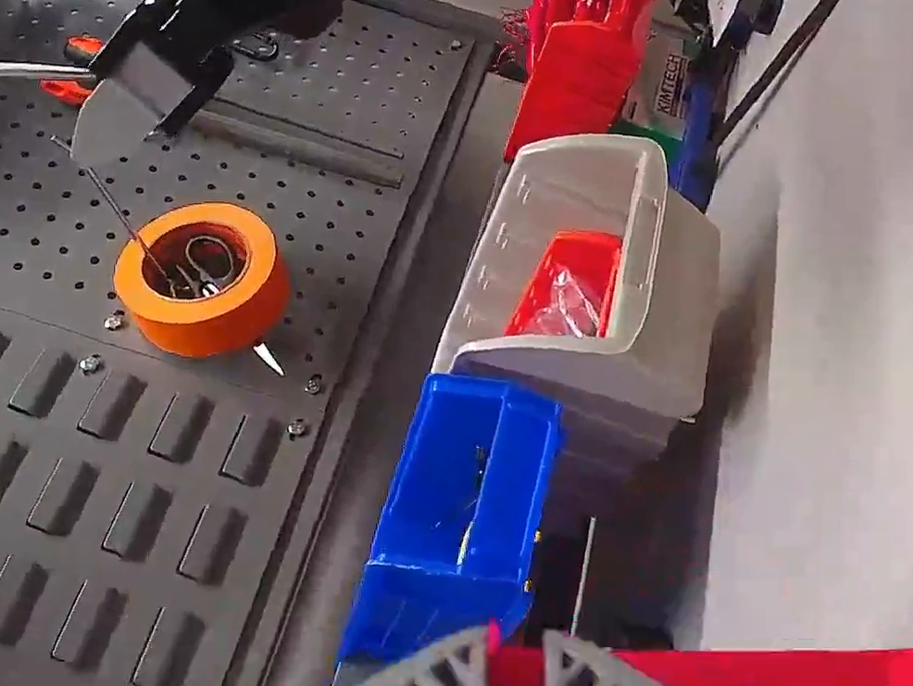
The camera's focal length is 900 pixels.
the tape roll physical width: 110 millimetres
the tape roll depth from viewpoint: 592 millimetres
